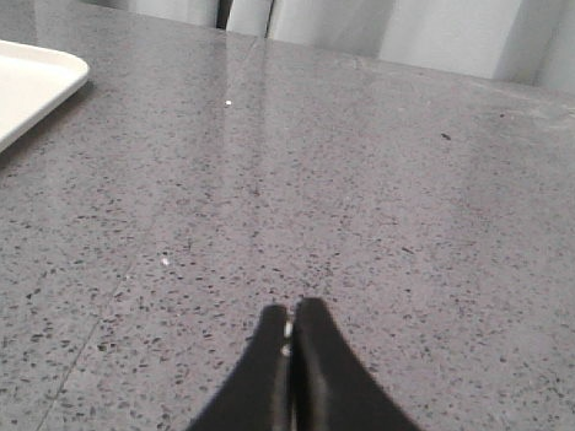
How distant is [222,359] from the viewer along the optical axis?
0.217 meters

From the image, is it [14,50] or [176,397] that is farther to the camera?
[14,50]

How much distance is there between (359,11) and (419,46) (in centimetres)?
7.5

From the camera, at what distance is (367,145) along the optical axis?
1.342 feet

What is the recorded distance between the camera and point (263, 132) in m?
0.398

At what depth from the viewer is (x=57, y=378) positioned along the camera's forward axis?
0.648 feet

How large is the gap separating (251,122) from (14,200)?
174mm

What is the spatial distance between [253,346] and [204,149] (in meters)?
0.275

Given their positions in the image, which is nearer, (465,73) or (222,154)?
(222,154)

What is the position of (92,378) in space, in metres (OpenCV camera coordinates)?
(-0.063, 0.053, 0.200)

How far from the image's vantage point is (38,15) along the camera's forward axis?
0.542 meters

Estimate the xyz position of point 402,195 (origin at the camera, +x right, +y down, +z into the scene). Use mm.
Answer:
(67, -11, 351)

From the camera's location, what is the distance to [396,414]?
7.8cm

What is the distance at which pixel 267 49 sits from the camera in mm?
570

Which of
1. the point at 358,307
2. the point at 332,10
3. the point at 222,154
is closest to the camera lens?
the point at 358,307

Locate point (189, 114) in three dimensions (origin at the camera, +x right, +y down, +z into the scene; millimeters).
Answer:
(-66, -68, 403)

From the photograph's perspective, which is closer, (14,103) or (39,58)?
(14,103)

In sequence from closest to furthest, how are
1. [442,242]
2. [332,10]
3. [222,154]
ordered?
1. [442,242]
2. [222,154]
3. [332,10]

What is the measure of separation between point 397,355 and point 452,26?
46.7 cm

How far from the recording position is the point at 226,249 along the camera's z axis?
27.4 centimetres

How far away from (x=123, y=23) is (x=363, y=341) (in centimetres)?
44.0

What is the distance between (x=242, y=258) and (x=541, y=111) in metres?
0.386

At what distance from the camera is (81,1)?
61.9 centimetres
